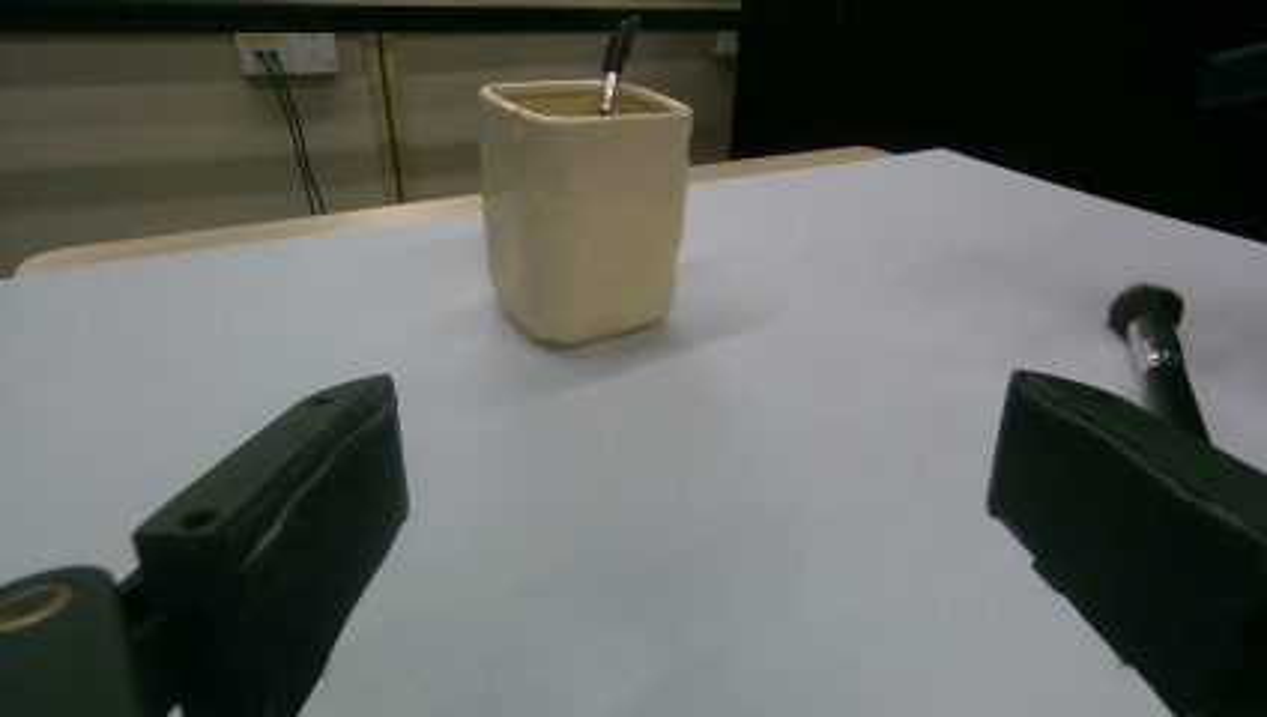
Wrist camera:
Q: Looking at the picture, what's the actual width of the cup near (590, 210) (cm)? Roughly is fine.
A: Approximately 9 cm.
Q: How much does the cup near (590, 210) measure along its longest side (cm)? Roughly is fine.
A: Somewhere around 13 cm.
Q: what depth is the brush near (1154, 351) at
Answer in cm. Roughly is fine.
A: Estimated at 32 cm.
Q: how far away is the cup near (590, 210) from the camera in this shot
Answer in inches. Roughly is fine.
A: Approximately 11 in.
